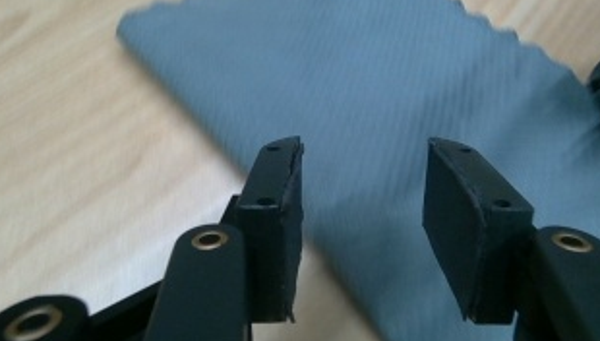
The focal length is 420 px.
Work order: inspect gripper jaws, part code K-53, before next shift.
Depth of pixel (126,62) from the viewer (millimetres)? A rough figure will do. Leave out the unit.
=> 167
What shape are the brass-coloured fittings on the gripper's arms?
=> Round, like rings
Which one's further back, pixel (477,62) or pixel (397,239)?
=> pixel (477,62)
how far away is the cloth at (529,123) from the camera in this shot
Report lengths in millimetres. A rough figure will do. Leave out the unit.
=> 125
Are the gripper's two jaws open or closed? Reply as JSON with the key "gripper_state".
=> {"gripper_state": "open"}
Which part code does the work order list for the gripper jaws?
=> K-53
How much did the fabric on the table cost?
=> Can't tell from the photo
